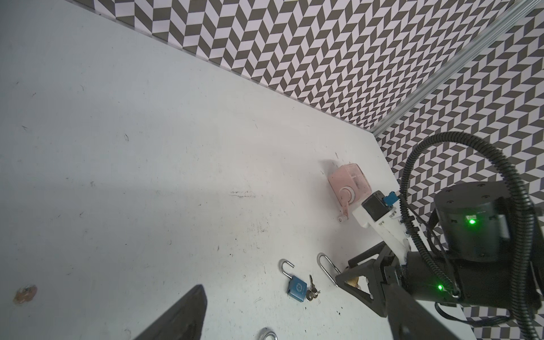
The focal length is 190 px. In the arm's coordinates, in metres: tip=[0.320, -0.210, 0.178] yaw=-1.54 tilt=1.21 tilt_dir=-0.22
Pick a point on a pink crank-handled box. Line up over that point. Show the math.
Pink crank-handled box: at (350, 182)
Spot straight below the gripper: (207, 325)
Error right in the picture ≈ 0.215 m
Error up in the picture ≈ 0.235 m
Picture right, in the arm's axes = (cos(yaw), sin(yaw)) = (cos(-1.54), sin(-1.54)) = (0.031, -1.000)
Picture up, in the arm's axes = (-sin(yaw), cos(yaw)) = (1.000, 0.031)
Move = error right · picture right + error up · picture up = 0.215 · (0.031, -1.000) + 0.235 · (1.000, 0.031) = (0.242, -0.208) m
Goal = tip + move = (0.320, -0.210) + (0.242, -0.208) = (0.562, -0.418) m
Length of the move = √(0.242² + (-0.208)²) = 0.319 m
Lined up before the move (within 0.02 m)? 0.319 ≥ 0.02, so no
